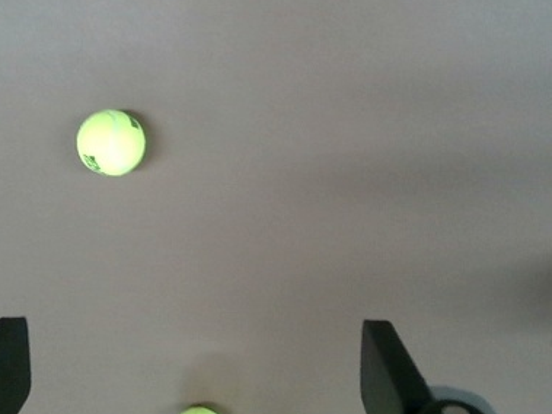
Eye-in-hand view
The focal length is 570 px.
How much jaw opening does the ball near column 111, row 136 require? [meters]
~0.067 meters
